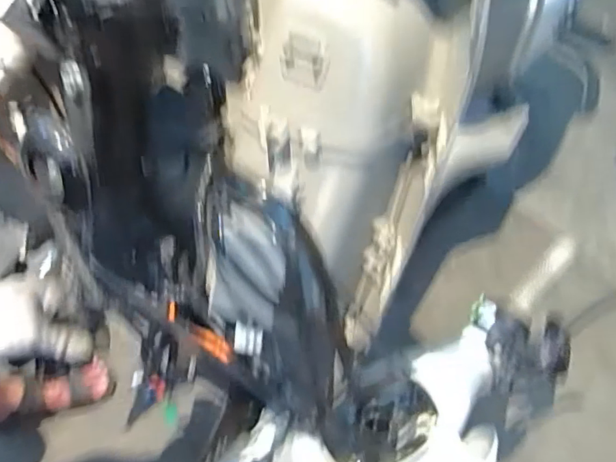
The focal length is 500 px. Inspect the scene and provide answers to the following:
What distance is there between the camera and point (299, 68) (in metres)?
0.292

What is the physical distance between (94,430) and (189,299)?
807mm

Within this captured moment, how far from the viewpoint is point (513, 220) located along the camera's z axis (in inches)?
51.20

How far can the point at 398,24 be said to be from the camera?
28.8 centimetres

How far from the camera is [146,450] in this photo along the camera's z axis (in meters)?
0.992

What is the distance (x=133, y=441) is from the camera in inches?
39.50

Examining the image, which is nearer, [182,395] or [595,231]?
[182,395]

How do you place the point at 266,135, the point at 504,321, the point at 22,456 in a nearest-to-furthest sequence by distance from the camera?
the point at 266,135
the point at 504,321
the point at 22,456

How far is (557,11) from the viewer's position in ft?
2.626

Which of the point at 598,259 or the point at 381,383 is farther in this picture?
the point at 598,259

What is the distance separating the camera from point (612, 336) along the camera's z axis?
1172mm

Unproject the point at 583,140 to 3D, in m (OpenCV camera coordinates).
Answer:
(0.800, -0.264, 1.483)

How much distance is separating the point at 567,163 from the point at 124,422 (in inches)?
52.06

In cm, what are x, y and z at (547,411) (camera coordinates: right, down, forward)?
(49.7, 37.5, 105.5)

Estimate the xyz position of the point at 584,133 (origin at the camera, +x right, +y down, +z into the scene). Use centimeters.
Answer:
(81.3, -28.7, 150.1)

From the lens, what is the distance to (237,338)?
13.40 inches

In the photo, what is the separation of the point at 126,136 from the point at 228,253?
0.494 feet

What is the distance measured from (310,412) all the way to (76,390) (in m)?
0.760

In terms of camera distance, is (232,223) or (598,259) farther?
(598,259)

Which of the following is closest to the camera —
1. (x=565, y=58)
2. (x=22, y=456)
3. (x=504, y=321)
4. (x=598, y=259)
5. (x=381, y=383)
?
(x=381, y=383)

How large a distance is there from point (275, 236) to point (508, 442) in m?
0.926

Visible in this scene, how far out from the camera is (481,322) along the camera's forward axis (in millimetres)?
660

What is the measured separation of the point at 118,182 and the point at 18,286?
14.1 centimetres
